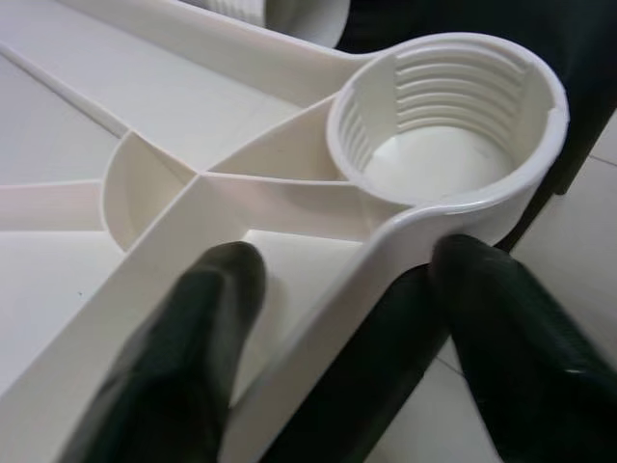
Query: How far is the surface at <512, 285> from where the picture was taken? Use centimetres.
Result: approximately 7.3 cm
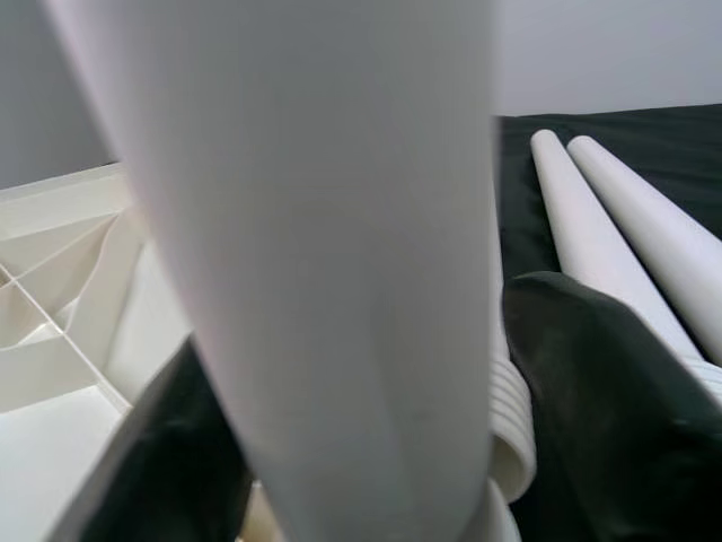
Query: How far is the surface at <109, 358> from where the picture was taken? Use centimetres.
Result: approximately 23.6 cm
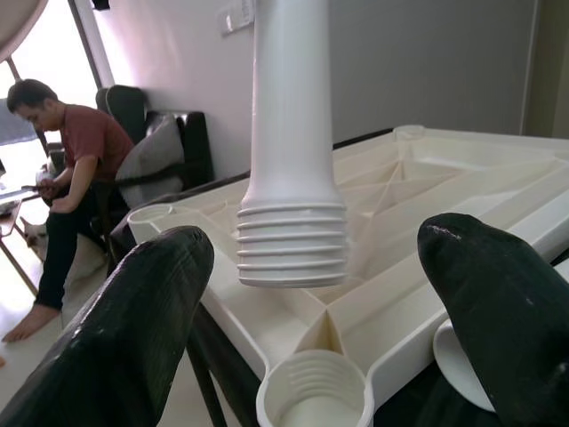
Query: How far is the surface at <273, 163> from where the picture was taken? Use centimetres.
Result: approximately 15.1 cm
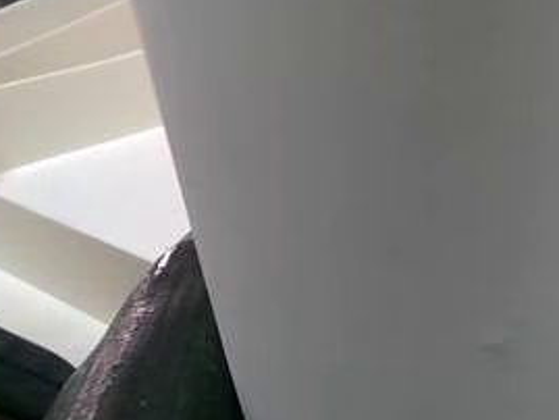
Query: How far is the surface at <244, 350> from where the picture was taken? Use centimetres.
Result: approximately 6.0 cm
